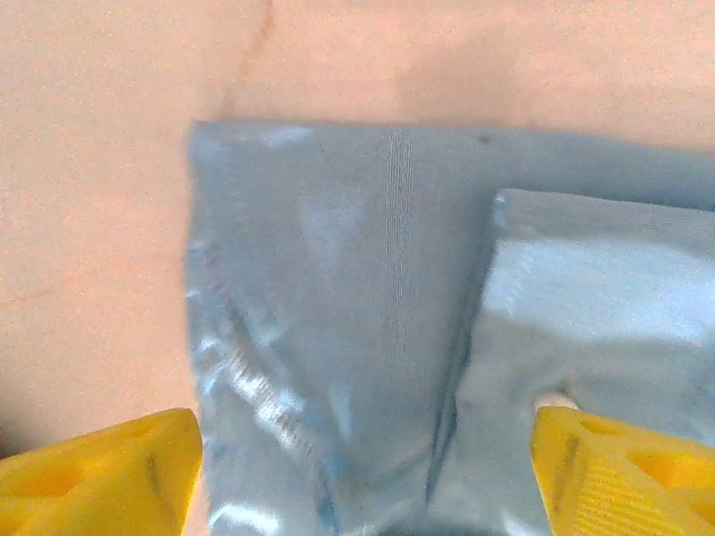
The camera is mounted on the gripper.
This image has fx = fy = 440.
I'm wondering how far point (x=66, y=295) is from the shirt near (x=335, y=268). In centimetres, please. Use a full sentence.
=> The direct distance between the shirt near (x=335, y=268) and point (x=66, y=295) works out to 9.8 centimeters.
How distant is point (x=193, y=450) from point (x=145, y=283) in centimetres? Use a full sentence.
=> The direct distance between point (x=145, y=283) and point (x=193, y=450) works out to 7.0 centimeters.
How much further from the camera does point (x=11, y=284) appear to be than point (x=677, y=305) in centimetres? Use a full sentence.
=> Taking point (x=677, y=305) as the reference, point (x=11, y=284) is farther away by 5.1 centimeters.
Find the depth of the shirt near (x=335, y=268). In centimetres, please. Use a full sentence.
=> The shirt near (x=335, y=268) has a depth from the camera of 12.7 centimeters.
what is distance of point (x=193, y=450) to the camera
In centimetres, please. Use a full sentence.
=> Point (x=193, y=450) has a depth from the camera of 9.2 centimeters.
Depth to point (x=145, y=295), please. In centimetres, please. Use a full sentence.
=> Point (x=145, y=295) lies at roughly 14.4 centimeters from the camera.
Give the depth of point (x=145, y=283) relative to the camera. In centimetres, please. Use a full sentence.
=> The picture puts point (x=145, y=283) at a depth of 14.2 centimeters.
